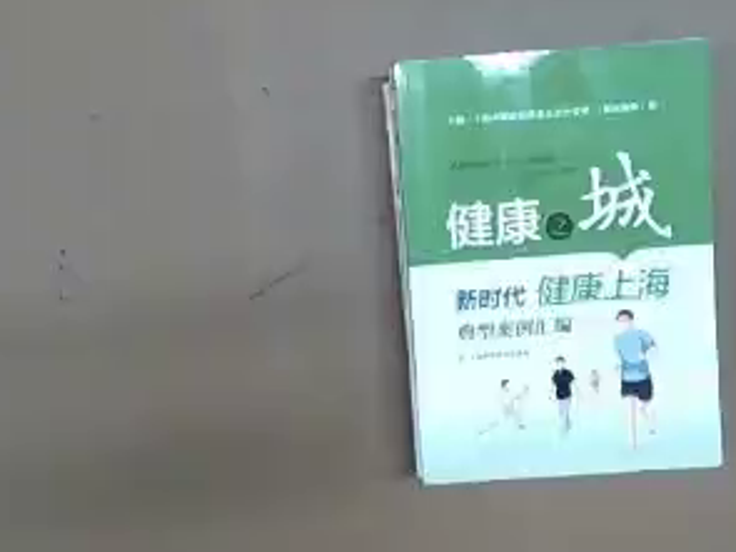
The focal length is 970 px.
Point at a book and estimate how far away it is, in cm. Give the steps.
Pixel: (550, 171)
Endpoints: (545, 54), (572, 473)
Size in the image = √((572 − 545)² + (473 − 54)²) = 420 px
Actual size ≈ 23.6 cm
Depth = focal length × actual size / size in the image = 970 × 23.6 / 420 = 54.5 cm
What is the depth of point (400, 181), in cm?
54.0
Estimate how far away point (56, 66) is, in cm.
56.9
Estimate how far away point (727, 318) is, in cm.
58.8
